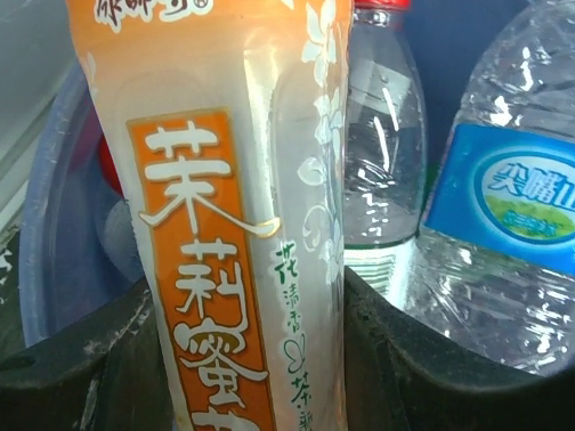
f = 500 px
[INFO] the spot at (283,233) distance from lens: 3.5 in.
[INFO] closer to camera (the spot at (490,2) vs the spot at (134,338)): The spot at (134,338).
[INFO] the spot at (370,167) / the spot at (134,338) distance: 4.5 in.
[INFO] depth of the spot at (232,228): 3.4 in.
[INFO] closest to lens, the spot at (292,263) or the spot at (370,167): The spot at (292,263).
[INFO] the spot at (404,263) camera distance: 7.4 in.
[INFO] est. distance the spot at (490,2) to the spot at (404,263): 4.1 in.
